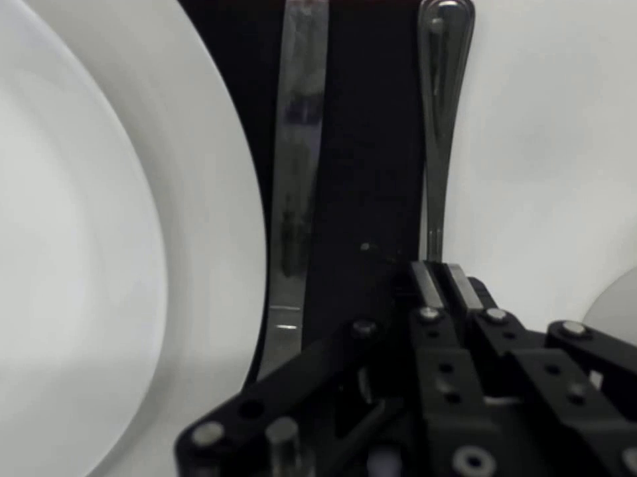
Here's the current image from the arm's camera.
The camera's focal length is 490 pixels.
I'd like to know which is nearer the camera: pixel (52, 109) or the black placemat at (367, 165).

pixel (52, 109)

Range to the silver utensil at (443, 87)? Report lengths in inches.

6.4

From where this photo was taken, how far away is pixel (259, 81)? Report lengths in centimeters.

16.1

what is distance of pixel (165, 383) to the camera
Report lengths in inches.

6.5

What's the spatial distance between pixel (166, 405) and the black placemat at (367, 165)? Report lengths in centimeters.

10.7

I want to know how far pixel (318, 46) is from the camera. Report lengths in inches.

6.2

